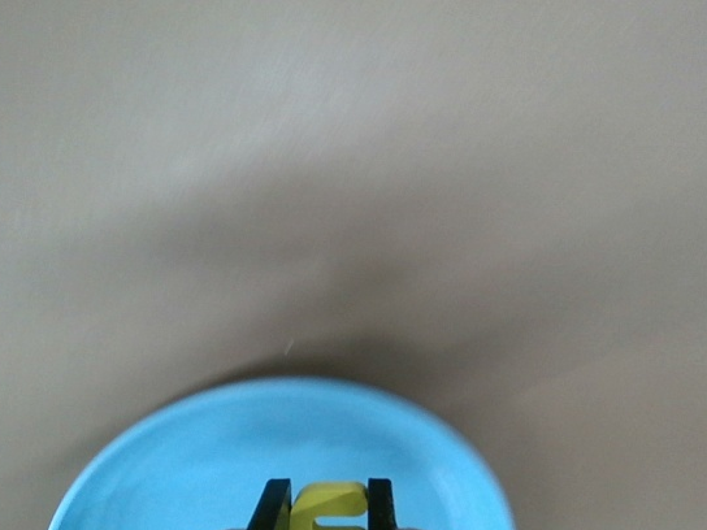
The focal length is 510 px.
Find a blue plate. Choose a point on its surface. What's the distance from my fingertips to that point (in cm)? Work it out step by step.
Where the fingertips would meet: at (327, 507), depth ~ 16.4 cm
Blue plate: at (182, 477), depth ~ 20.7 cm
Ahead = object depth - fingertip depth = 20.7 - 16.4 = 4.3 cm
Right of the fingertips ~ -6.3 cm
Down from the fingertips ~ 0.4 cm
Distance = sqrt(ahead**2 + right**2 + down**2) = sqrt(4.3**2 + (-6.3)**2 + 0.4**2) = 7.6 cm
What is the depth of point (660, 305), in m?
0.221
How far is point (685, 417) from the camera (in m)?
0.239
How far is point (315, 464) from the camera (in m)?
0.214
